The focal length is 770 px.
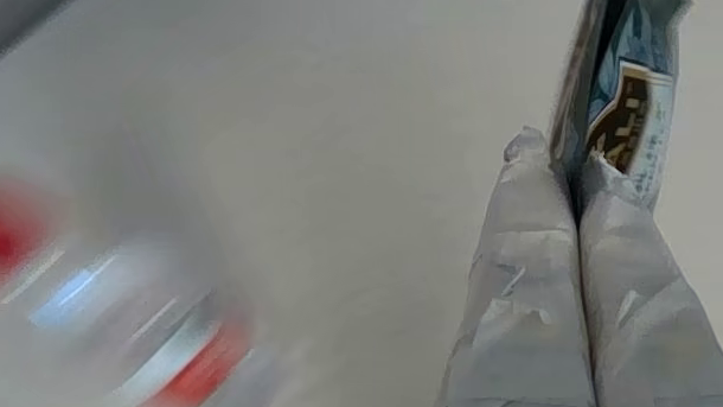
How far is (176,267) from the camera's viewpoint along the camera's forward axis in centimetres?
51.2

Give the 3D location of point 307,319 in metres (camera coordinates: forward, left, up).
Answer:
(0.469, 0.030, -0.070)

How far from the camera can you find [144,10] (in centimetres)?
64.1

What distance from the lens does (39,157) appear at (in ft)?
1.924

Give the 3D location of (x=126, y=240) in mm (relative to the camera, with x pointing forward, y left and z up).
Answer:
(532, 149, -25)

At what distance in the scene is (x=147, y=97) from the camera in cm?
59.3

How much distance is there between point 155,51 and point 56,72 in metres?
0.077

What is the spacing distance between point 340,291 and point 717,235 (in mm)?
228

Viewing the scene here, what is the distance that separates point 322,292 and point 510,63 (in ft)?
0.669

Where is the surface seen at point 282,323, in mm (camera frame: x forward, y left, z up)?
(472, 45, -72)

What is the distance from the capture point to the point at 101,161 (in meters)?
0.570

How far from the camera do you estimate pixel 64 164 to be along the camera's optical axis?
1.893 ft

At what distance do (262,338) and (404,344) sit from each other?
0.285ft

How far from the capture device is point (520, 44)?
1.748 feet

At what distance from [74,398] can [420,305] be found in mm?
211

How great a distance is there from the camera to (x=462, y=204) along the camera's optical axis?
48.1 cm

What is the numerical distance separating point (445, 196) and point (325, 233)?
79 mm

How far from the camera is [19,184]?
577 mm
